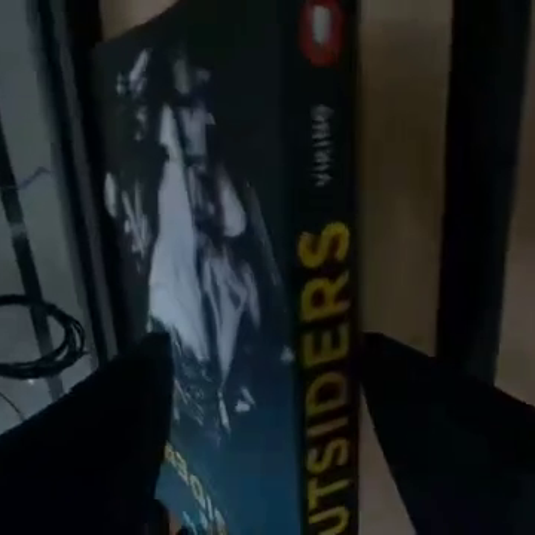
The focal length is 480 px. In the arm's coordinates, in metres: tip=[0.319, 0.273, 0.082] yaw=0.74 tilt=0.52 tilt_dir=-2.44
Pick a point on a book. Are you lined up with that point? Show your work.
Book: pixel (232, 253)
Where the gripper would land: (265, 355)
Offset right in the image ≈ -0.004 m
Offset up in the image ≈ 0.027 m
Image right, in the arm's axes = (cos(yaw), sin(yaw)) = (cos(0.74), sin(0.74)) = (0.738, 0.674)
Image up, in the arm's axes = (-sin(yaw), cos(yaw)) = (-0.674, 0.738)
Move = offset right × image right + offset up × image up = -0.004 × (0.738, 0.674) + 0.027 × (-0.674, 0.738) = (-0.021, 0.017) m
New position = tip + move = (0.319, 0.273) + (-0.021, 0.017) = (0.298, 0.290) m
Length of the move = √((-0.021)² + 0.017²) = 0.027 m
Lined up (within 0.02 m)? 0.027 ≥ 0.02, so no
